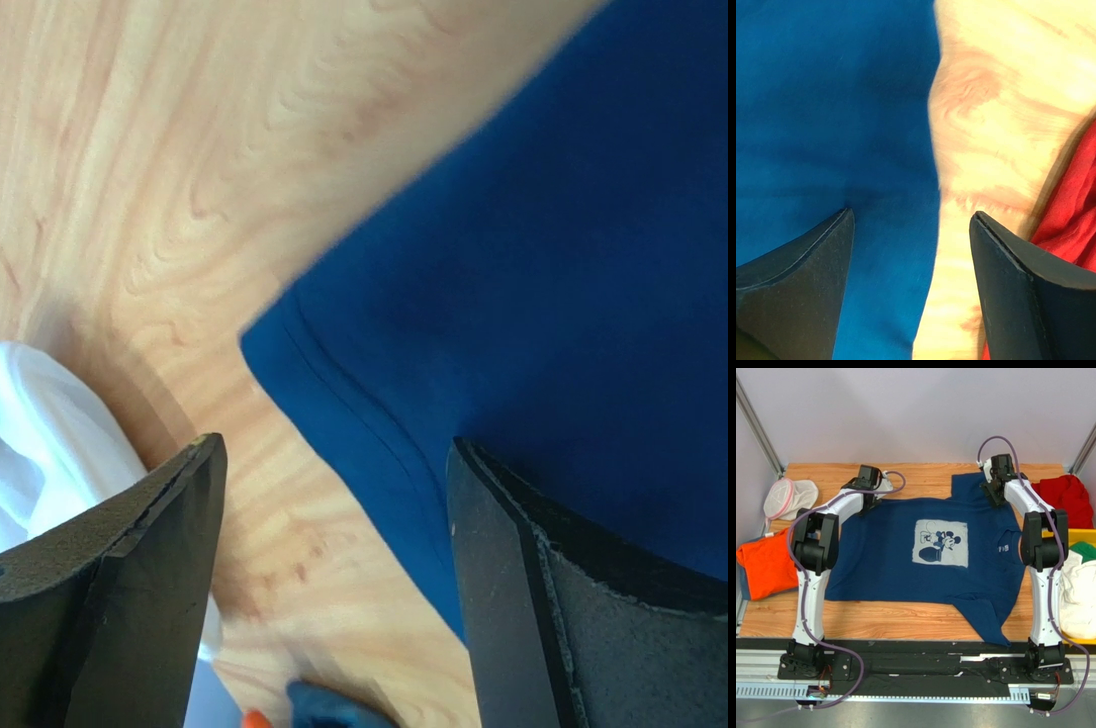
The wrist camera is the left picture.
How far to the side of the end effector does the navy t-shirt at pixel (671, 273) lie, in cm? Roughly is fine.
It's 5 cm right.

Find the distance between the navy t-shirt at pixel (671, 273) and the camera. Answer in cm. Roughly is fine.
Estimated at 11 cm.

